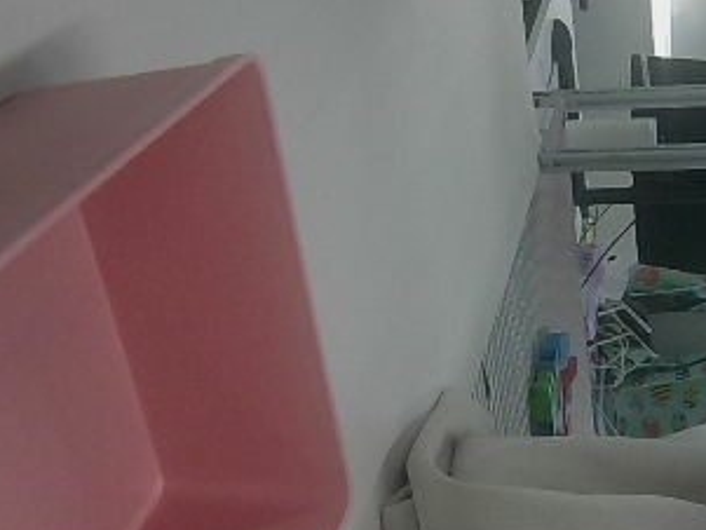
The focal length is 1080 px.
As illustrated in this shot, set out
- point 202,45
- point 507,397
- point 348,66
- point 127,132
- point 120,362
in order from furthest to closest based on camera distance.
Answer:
point 507,397, point 348,66, point 202,45, point 120,362, point 127,132

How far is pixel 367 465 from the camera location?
0.884m

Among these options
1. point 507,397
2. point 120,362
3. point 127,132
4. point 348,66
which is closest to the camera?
point 127,132

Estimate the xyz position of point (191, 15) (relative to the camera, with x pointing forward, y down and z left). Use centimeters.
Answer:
(60.7, -13.8, 8.8)

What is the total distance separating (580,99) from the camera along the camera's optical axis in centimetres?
188.0

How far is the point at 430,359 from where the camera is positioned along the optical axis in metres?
1.063

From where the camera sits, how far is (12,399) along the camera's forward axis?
1.516 ft

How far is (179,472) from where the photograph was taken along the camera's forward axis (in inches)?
22.32

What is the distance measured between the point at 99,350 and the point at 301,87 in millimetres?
295

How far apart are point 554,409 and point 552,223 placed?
0.322m

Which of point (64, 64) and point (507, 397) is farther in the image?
point (507, 397)

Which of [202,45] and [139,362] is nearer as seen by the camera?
[139,362]

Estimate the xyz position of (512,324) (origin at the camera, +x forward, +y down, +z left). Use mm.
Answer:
(1447, 81, -215)

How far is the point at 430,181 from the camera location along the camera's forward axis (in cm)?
106.5

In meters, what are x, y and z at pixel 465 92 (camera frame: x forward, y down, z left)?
(1.205, -0.194, -0.126)

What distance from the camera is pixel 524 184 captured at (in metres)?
1.545

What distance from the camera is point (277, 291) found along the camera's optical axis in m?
0.490

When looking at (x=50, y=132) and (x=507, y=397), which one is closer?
(x=50, y=132)

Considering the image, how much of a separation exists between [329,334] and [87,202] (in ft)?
1.082

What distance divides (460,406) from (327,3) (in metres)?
0.442

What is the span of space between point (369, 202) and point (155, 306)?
0.391 metres

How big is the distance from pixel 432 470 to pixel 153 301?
43.7cm

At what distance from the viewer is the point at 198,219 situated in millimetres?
484
